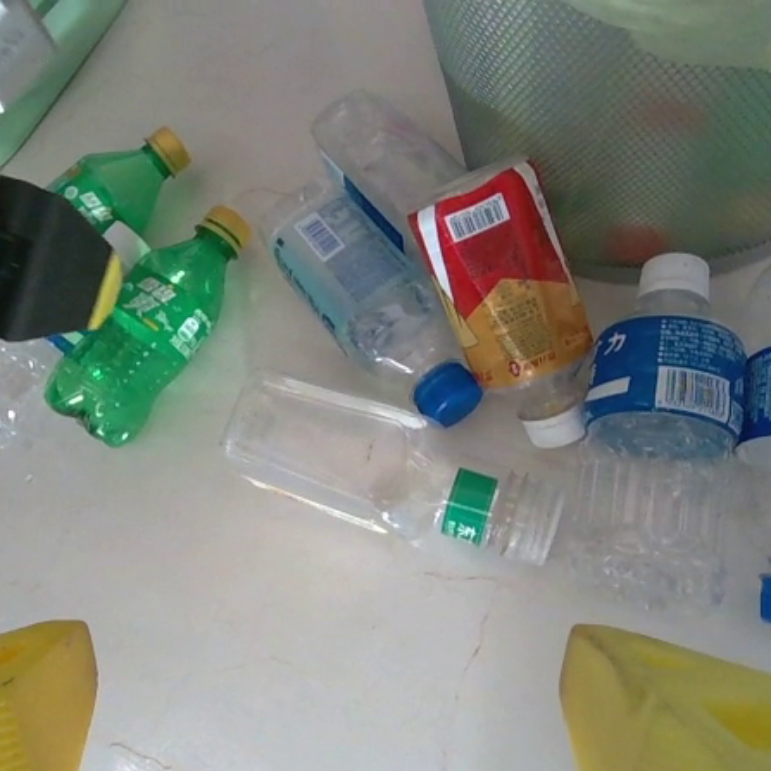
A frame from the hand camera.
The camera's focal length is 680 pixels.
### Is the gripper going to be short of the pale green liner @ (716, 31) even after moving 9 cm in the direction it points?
Yes.

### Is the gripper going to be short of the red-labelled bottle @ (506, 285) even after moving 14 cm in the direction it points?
Yes.

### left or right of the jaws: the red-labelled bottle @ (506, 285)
Right.

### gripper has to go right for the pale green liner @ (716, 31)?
Yes.

